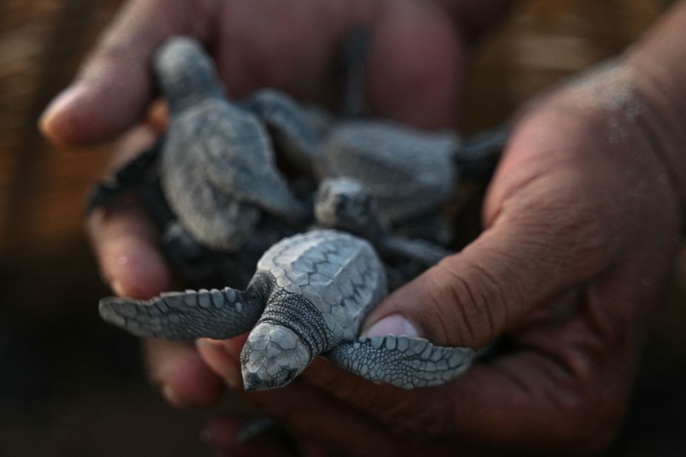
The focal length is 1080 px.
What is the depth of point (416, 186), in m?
0.403
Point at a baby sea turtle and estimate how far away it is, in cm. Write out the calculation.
Position in the image: (298, 316)
Edge pixels: (106, 298), (473, 351)
Apparent span = √((473 - 106)² + (351 - 298)²) = 371 px
Physical span ≈ 10.3 cm
Depth = focal length × physical span / apparent span = 1080 × 10.3 / 371 = 30.0 cm
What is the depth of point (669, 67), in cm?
40.3
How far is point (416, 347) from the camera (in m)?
0.297
